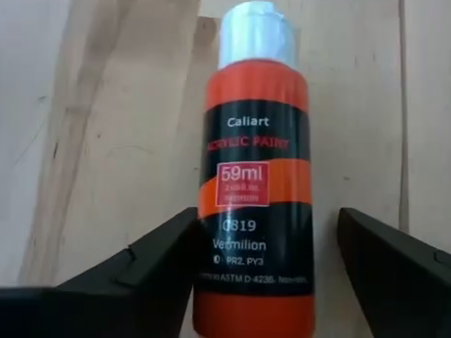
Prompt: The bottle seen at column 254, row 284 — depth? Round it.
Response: About 7 cm.

